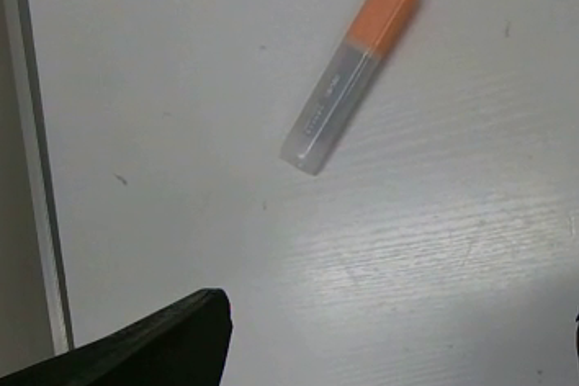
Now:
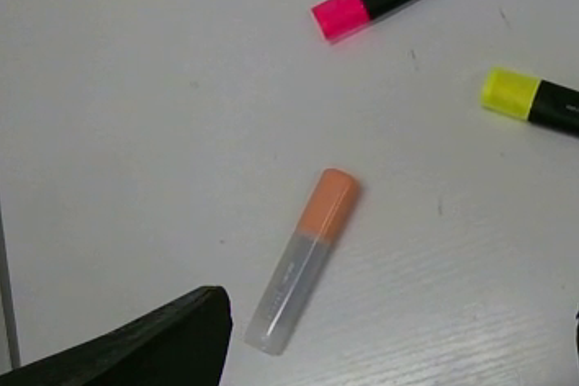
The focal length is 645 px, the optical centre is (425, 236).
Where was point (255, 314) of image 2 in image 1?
[294, 128]
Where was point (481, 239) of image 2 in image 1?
[550, 71]
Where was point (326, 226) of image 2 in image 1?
[378, 38]
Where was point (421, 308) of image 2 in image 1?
[473, 140]
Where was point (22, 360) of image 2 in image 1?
[53, 154]
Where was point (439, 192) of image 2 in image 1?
[508, 12]
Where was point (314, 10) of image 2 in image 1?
out of view
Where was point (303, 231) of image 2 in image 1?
[352, 41]
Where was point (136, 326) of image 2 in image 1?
on the gripper
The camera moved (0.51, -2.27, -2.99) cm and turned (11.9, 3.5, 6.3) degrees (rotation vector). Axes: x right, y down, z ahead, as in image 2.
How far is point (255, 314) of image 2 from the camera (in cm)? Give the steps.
Same point in image 1: (294, 128)
Lens distortion: small
Without the rotation = (294, 128) rotated by (-11.9, -3.5, -6.3) degrees = (250, 279)
Disparity in y = 279 − 314 = -35 px
Pixels from centre = 279 − 236 = 43 px
Depth = (focal length × move down − pixels from centre × move ahead) / disparity = (645 × (-2.27) − 43 × (-2.99)) / (-35) = (-1464.15 − (-128.57)) / (-35) = -1335.58 / (-35) = 38.2 cm
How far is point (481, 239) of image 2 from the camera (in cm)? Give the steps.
Same point in image 1: (550, 71)
Lens distortion: small
Without the rotation = (550, 71) rotated by (-11.9, -3.5, -6.3) degrees = (495, 199)
Disparity in y = 199 − 239 = -40 px
Pixels from centre = 199 − 236 = -37 px
Depth = (focal length × move down − pixels from centre × move ahead) / disparity = (645 × (-2.27) − (-37) × (-2.99)) / (-40) = (-1464.15 − 110.63) / (-40) = -1574.78 / (-40) = 39.4 cm
